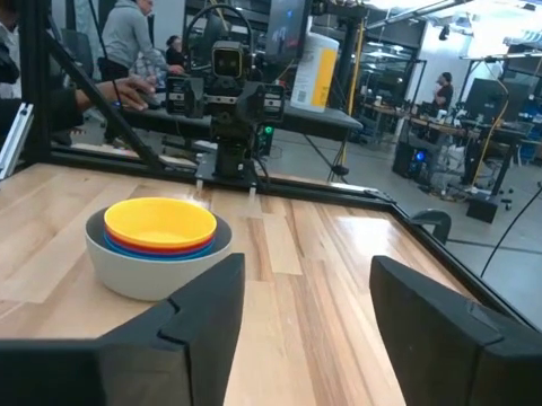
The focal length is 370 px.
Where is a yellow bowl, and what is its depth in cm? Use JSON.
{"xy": [162, 223], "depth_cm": 42.6}
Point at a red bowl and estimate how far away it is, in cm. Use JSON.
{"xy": [194, 248], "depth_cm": 36.9}
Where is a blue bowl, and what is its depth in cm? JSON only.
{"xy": [166, 258], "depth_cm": 35.5}
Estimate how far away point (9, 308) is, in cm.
33.1
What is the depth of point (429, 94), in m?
4.96
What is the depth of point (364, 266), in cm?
54.7
